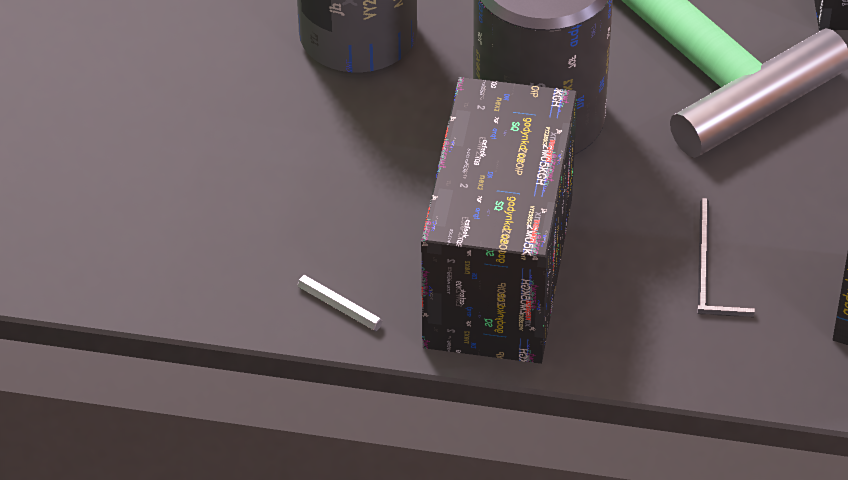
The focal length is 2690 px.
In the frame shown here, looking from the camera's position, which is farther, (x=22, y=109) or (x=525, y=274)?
(x=22, y=109)

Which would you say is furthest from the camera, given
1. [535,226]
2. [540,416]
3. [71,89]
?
[71,89]

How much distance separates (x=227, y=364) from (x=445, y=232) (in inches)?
5.95

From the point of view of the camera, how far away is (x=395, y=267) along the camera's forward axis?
143.5cm

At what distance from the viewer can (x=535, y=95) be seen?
139.8 cm

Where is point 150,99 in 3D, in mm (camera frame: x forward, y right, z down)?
(1517, -154, -79)

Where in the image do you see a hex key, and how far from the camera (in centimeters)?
(704, 272), 142.5 centimeters

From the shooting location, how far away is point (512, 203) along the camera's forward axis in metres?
1.349

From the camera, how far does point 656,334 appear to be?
1403 mm

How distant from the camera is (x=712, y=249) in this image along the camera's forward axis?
56.75 inches

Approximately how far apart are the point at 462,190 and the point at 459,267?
40 millimetres

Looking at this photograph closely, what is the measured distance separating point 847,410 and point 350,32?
13.81 inches

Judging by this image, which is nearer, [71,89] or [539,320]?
[539,320]

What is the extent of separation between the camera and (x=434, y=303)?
136.8 centimetres

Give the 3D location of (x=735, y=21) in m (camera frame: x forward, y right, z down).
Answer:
(1.555, 0.180, -0.126)

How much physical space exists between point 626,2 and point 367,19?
16.0cm

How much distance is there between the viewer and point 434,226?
1.339 meters

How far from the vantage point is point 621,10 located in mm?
1562
